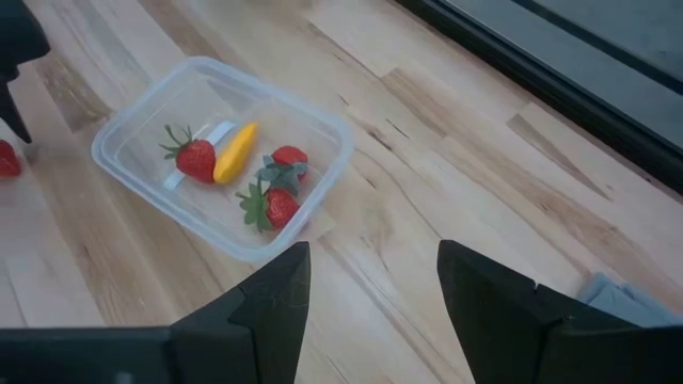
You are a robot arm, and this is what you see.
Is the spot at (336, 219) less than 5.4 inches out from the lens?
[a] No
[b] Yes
[a]
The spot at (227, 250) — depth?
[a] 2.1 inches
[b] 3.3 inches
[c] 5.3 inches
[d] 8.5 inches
[d]
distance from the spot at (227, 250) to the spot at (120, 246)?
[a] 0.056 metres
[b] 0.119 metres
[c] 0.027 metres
[b]
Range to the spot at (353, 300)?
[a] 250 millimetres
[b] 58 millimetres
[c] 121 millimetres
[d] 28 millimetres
[a]
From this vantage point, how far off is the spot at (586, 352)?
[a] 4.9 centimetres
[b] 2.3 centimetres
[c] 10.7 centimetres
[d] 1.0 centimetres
[a]
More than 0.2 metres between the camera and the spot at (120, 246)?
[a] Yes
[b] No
[a]
